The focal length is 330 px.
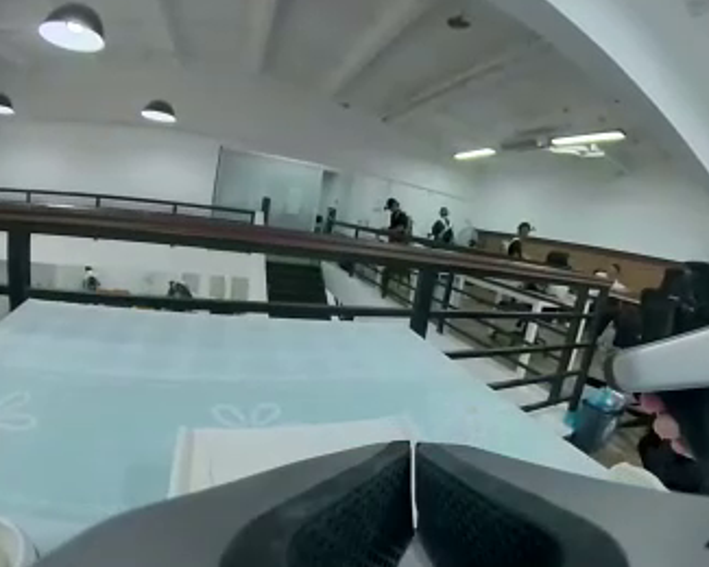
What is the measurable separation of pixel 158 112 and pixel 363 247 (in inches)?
192.50

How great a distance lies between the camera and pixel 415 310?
1.167 metres

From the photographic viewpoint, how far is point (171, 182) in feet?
18.376

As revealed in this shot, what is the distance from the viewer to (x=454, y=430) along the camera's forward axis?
485 millimetres

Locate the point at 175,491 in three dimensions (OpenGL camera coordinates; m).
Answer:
(-0.143, -0.158, -0.222)

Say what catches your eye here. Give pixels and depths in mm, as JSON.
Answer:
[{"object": "lid", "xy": [262, 443], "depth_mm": 303}]

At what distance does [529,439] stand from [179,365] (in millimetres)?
617

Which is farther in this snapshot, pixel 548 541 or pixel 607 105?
pixel 607 105

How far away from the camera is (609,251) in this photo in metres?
4.206

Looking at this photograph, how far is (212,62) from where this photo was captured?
497.1 cm

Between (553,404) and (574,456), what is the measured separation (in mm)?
1669

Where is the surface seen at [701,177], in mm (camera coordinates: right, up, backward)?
(3204, 1032, -1995)

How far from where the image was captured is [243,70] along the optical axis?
522.4 centimetres

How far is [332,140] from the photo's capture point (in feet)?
20.275

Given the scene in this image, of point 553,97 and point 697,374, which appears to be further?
point 553,97

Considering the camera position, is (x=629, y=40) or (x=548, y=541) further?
(x=629, y=40)

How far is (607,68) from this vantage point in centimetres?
124.5

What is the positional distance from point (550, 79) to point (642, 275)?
3.148 m
